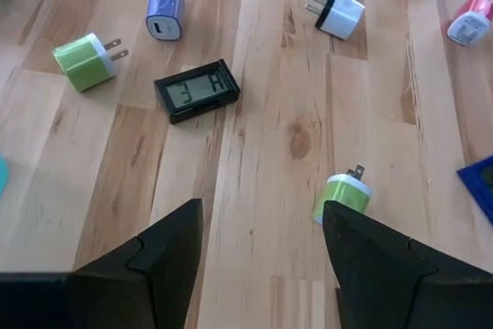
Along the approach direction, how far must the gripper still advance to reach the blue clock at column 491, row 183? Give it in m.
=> 0.134 m forward.
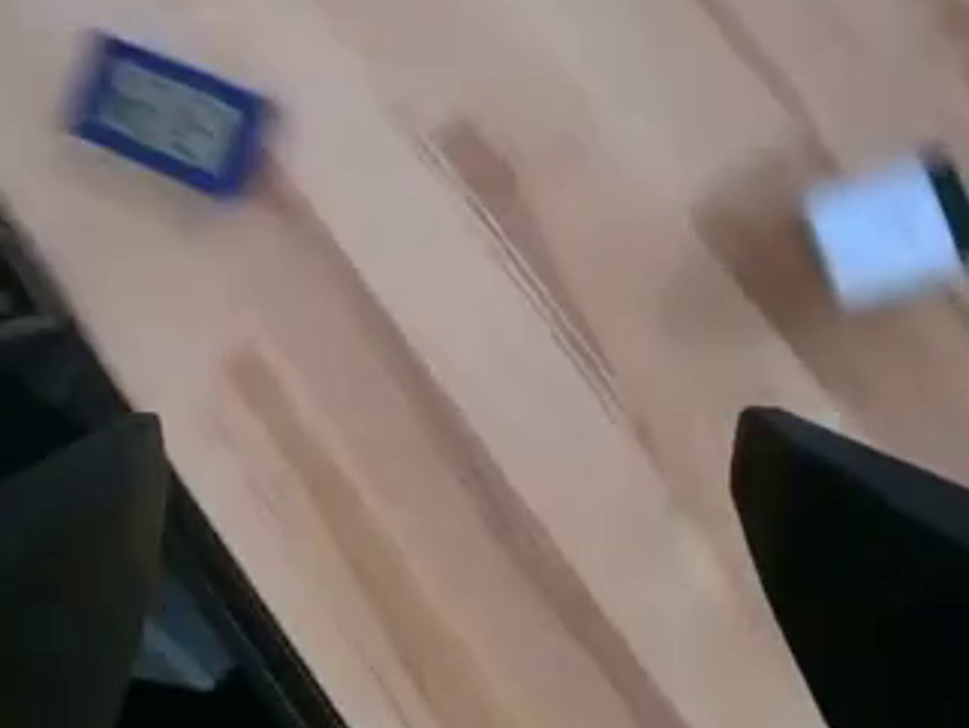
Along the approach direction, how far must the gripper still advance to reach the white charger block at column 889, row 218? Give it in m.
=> 0.127 m forward.
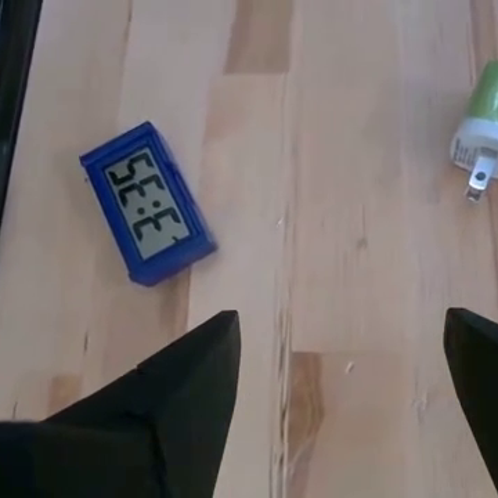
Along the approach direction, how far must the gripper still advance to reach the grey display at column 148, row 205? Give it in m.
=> 0.086 m forward.
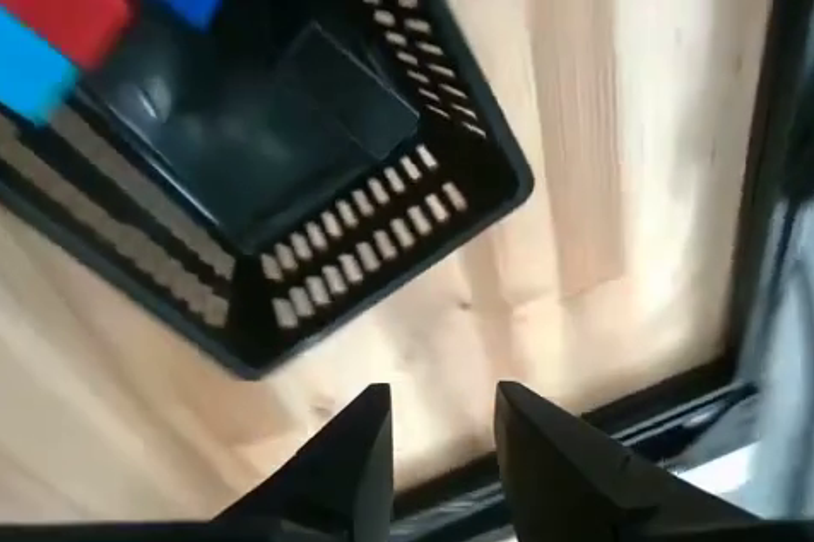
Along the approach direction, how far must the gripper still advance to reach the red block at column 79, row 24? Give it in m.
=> 0.030 m forward.
